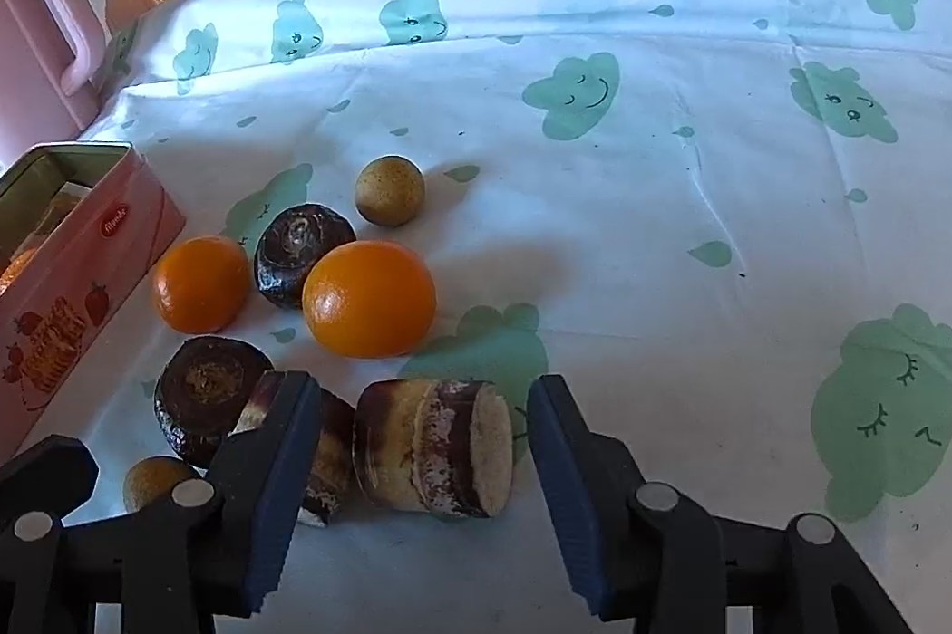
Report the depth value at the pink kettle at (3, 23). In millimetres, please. ~339 mm
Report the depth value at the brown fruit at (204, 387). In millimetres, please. ~147 mm
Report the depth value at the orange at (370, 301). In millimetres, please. ~151 mm
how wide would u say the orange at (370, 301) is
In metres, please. ~0.039 m
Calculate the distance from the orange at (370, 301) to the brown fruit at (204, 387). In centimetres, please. ~5.4 cm
